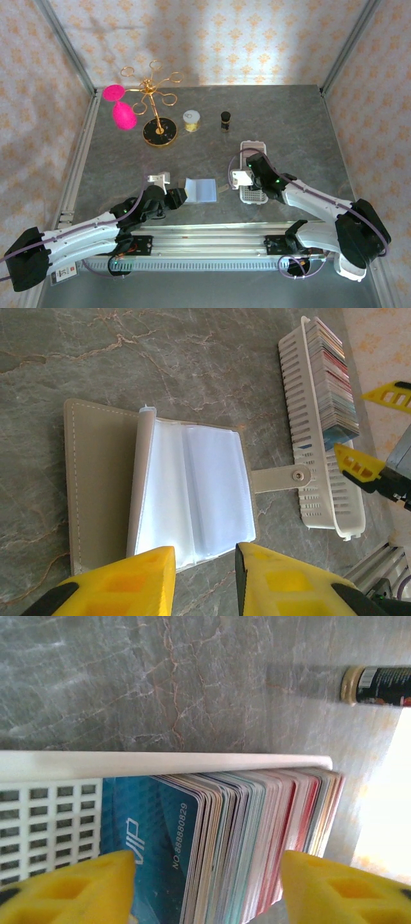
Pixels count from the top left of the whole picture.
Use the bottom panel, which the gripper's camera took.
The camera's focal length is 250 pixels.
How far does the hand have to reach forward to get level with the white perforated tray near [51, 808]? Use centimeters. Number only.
1.7
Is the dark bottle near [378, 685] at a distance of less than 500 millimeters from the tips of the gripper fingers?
yes
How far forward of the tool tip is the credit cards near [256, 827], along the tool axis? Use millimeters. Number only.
22
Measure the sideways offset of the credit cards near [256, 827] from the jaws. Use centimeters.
right: 2.2
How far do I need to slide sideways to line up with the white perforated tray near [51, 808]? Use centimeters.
left: 6.6
